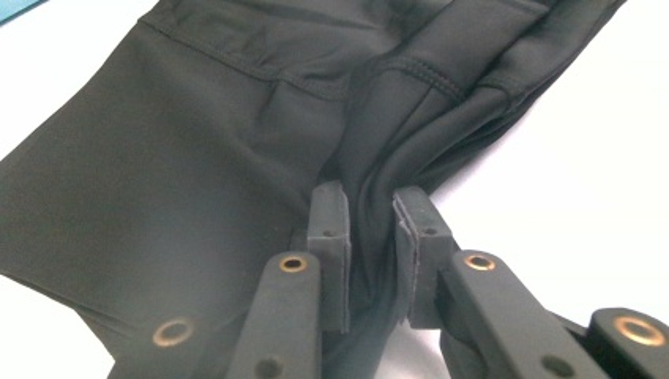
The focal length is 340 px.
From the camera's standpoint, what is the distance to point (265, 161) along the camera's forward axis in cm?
14.3

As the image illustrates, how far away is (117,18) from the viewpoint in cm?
22.5

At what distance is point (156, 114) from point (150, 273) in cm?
8.0

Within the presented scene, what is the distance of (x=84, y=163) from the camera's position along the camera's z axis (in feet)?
0.54

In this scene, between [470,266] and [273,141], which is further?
[273,141]

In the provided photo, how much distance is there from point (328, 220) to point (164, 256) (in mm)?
87

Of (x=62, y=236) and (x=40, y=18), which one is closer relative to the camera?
(x=62, y=236)

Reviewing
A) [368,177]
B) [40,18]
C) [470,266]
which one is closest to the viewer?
[470,266]

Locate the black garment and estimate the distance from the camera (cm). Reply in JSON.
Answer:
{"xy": [198, 135], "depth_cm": 15.9}

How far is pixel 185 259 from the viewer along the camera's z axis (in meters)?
0.13

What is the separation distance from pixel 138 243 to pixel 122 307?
26mm

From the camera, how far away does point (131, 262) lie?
0.14 m

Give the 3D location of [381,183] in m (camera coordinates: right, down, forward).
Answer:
(0.014, -0.001, 0.101)

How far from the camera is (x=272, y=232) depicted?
0.13m

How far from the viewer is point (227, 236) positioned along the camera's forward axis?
134 mm

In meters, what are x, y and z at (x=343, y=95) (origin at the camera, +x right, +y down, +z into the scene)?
(0.004, -0.041, 0.152)

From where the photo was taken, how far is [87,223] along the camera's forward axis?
14.9 cm

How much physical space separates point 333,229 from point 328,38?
0.12m
